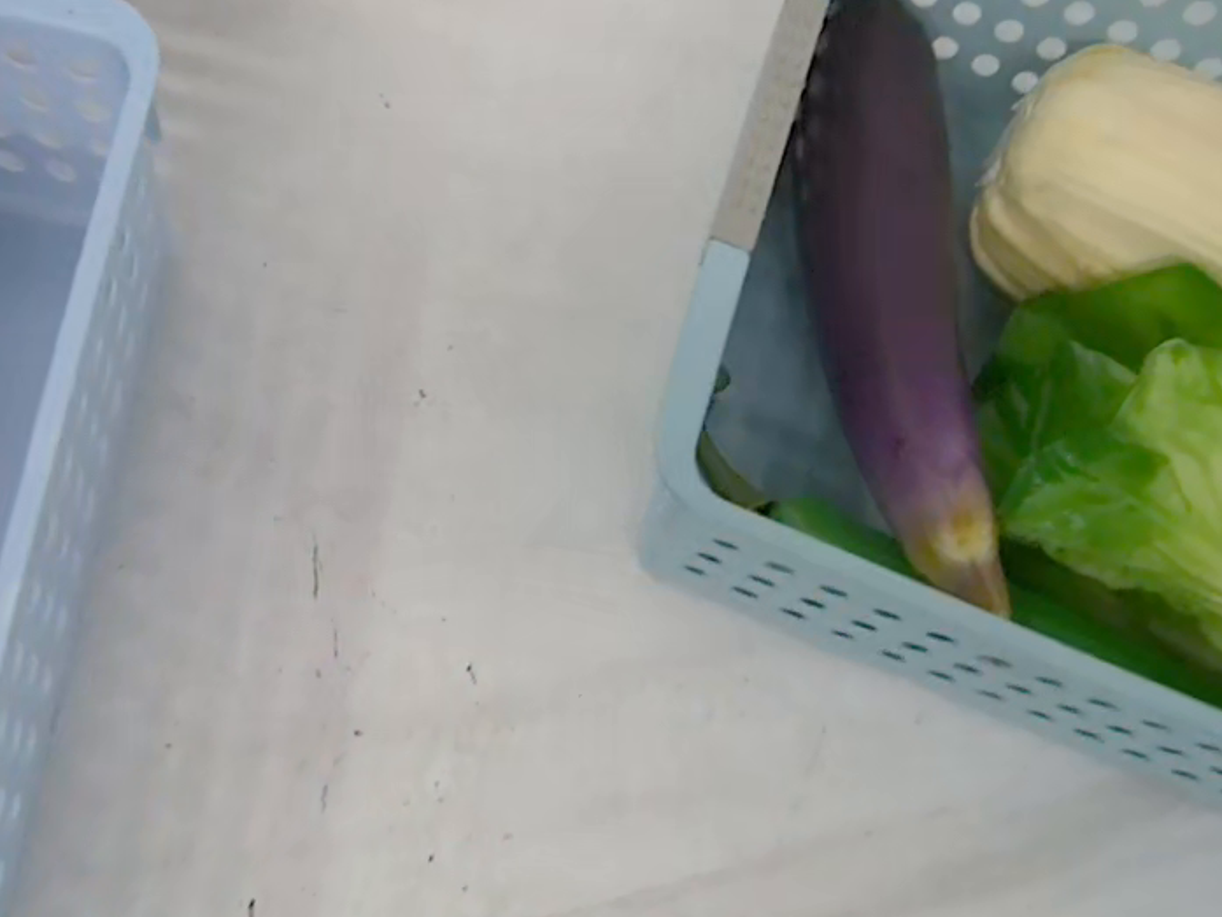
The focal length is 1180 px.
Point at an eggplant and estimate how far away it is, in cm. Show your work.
Location: (868, 170)
Opposite edges: (812, 317), (958, 298)
Apparent size = √((958 − 812)² + (317 − 298)²) = 147 px
Real size ≈ 4.0 cm
Distance from the camera = focal length × real size / apparent size = 1180 × 4.0 / 147 = 32.1 cm
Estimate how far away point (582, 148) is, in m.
0.388
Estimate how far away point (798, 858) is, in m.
0.331
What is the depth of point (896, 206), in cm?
33.8
